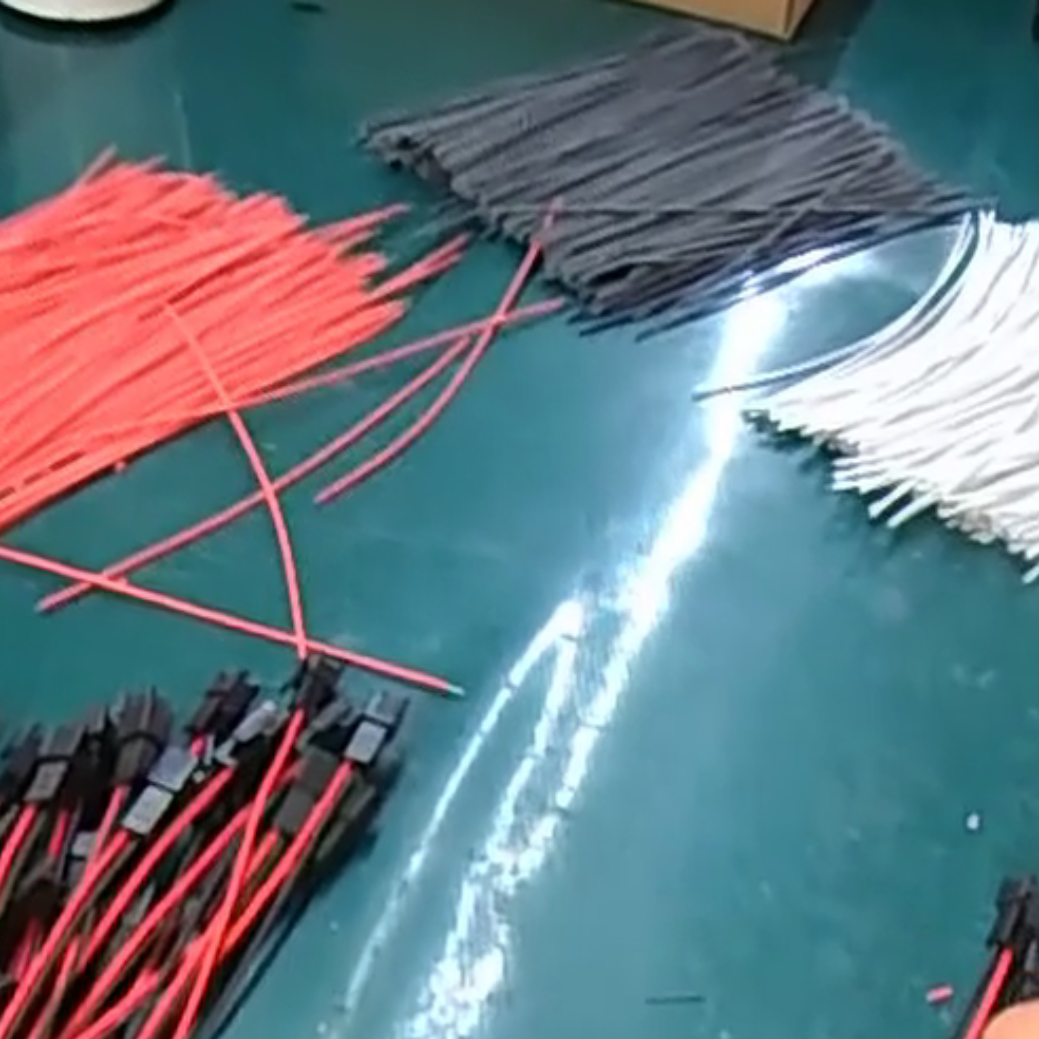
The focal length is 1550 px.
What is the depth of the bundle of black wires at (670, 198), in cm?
51.0
